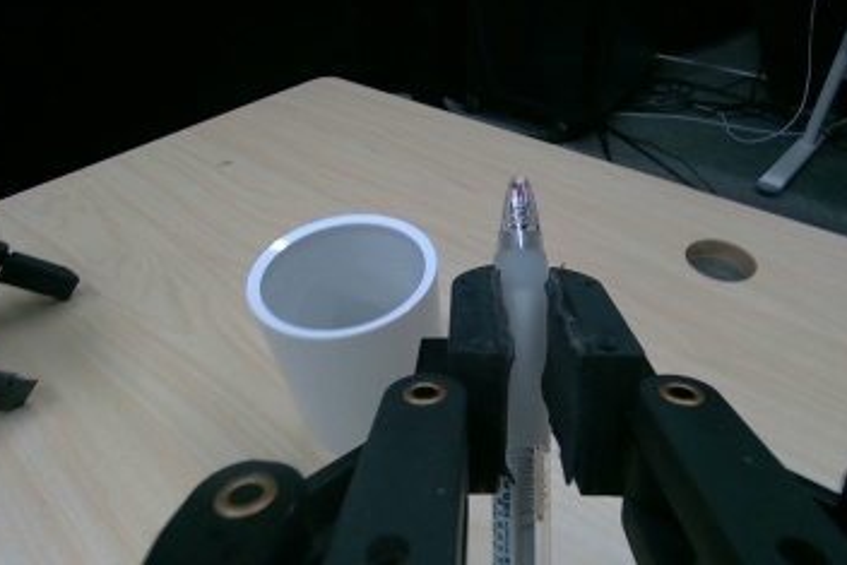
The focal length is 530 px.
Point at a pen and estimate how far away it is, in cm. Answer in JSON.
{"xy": [520, 258], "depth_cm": 9.9}
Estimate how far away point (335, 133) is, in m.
0.56
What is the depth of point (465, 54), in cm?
178.2
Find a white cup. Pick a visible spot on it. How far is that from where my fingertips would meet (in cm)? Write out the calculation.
Where the fingertips would meet: at (517, 306), depth: about 11.2 cm
White cup: at (342, 277), depth: about 28.4 cm
Forward = object depth - fingertip depth = 28.4 - 11.2 = 17.2 cm
Right of the fingertips: about -8.1 cm
Down from the fingertips: about -0.6 cm
Distance = sqrt(forward^2 + right^2 + down^2) = sqrt(17.2^2 + (-8.1)^2 + (-0.6)^2) = 19.0 cm
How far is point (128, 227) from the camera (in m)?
0.44
